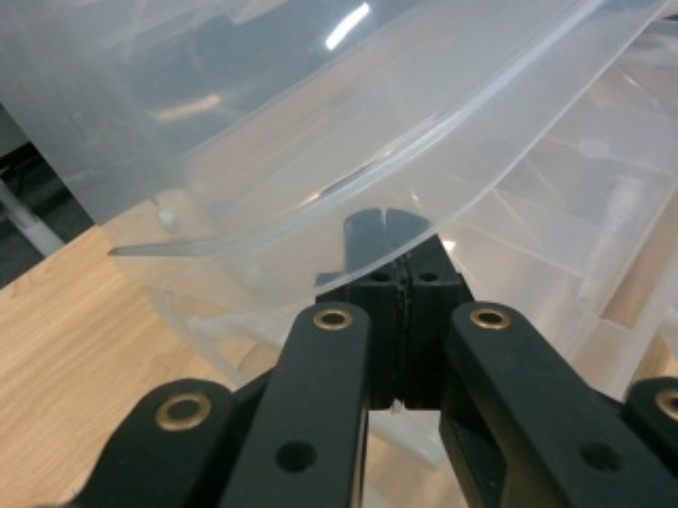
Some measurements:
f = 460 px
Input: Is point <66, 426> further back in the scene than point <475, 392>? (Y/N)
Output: Y.
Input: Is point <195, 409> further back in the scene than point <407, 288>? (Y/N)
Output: N.
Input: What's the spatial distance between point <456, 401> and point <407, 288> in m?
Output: 0.023 meters.
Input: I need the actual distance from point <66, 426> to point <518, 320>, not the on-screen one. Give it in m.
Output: 0.295 meters.
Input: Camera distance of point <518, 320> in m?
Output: 0.076 meters.
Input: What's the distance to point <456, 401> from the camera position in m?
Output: 0.079 meters.
